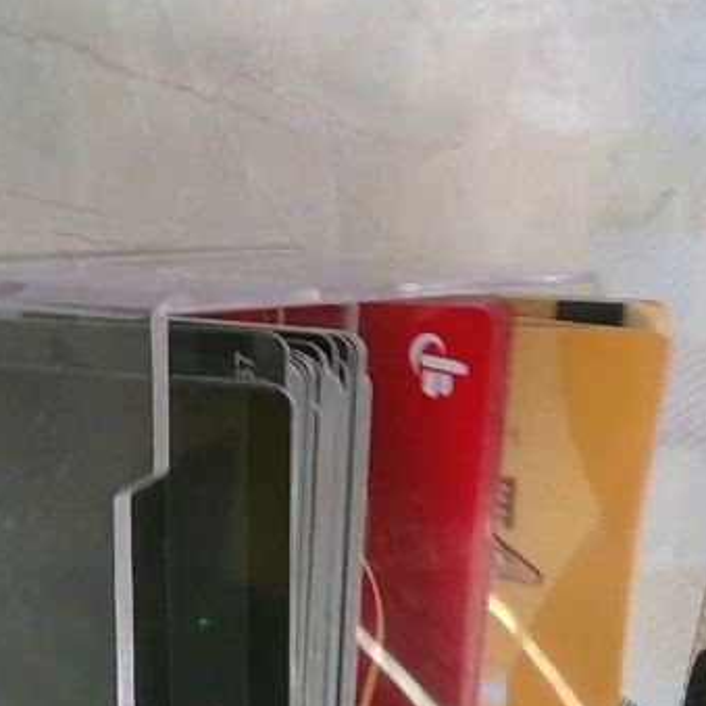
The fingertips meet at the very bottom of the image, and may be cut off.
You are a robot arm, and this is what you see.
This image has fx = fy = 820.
> How far in the gripper's pointing direction does the credit cards at 425,530 lie beyond the fingertips?
Roughly 55 mm.
> how much to nudge the hand left or right for the credit cards at 425,530
26 mm to the right, roughly.
